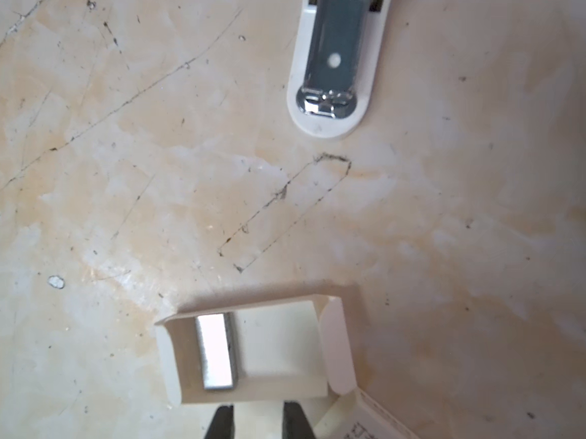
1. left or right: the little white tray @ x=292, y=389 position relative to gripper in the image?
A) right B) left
A) right
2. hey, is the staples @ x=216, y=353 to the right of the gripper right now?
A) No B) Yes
A) No
